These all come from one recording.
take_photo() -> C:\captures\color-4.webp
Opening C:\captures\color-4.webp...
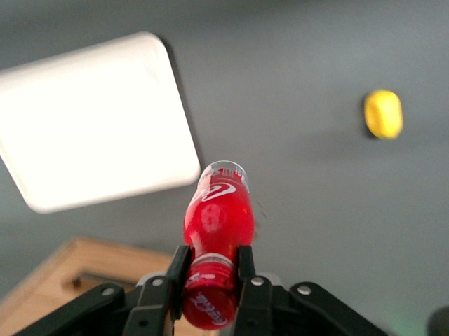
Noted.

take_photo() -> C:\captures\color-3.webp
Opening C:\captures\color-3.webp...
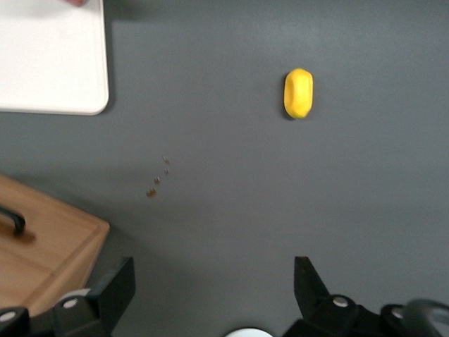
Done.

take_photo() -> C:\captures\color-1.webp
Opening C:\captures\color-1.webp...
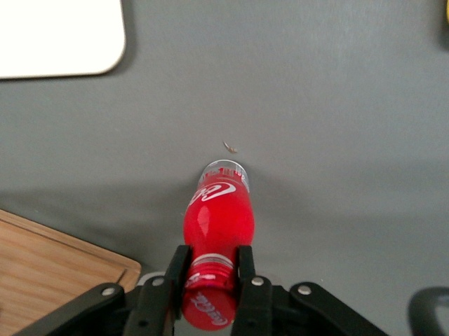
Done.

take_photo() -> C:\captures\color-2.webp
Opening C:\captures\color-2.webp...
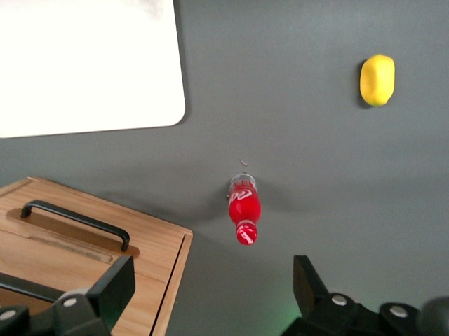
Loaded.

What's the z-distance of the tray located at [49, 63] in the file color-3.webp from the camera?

46.3cm

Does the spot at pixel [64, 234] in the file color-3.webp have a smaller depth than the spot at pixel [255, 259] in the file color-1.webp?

no

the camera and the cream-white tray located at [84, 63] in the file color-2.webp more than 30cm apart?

yes

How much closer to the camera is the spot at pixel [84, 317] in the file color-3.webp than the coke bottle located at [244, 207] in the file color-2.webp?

32.0cm

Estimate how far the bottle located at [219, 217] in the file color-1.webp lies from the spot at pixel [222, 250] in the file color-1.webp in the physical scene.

2.7cm

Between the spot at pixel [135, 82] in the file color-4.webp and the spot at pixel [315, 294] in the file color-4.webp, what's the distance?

46.0cm

